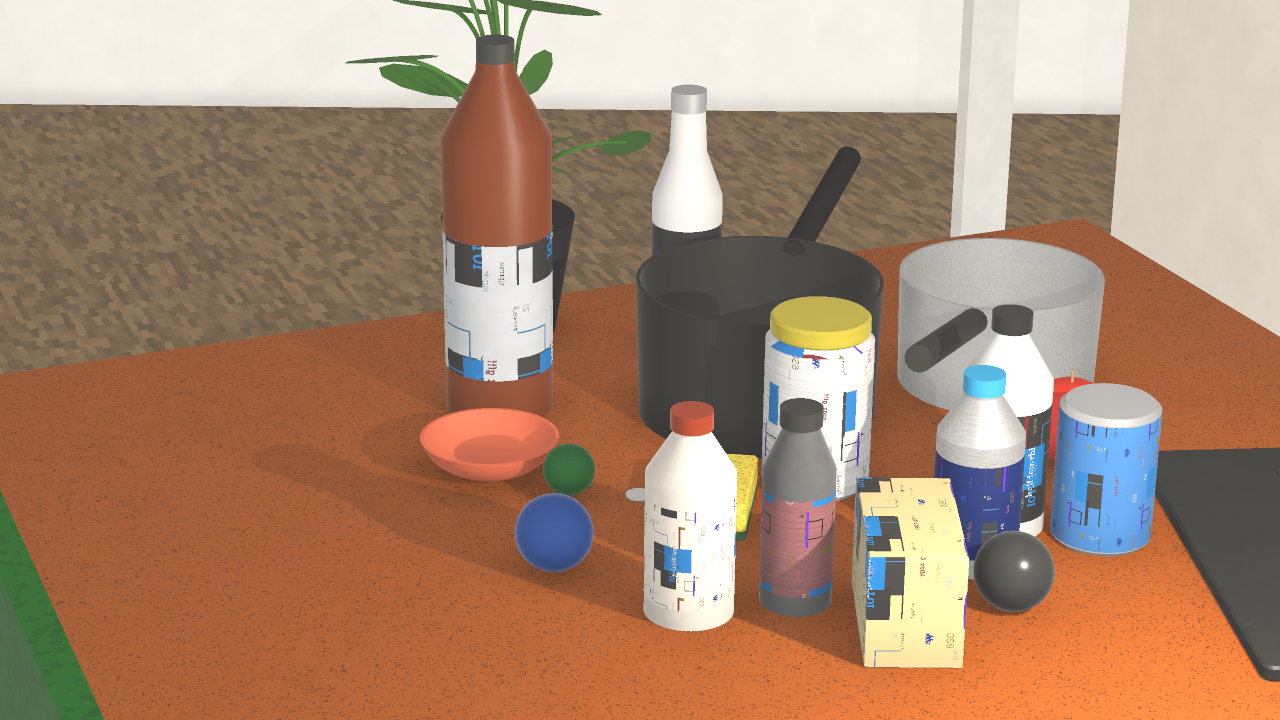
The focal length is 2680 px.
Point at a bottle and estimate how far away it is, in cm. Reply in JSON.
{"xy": [690, 525], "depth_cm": 182.3}
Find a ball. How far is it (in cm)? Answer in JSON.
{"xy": [569, 469], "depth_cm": 202.9}
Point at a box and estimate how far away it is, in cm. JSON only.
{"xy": [909, 573], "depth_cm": 178.2}
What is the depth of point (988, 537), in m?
1.917
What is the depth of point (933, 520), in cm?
182.9
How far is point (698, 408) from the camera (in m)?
1.827
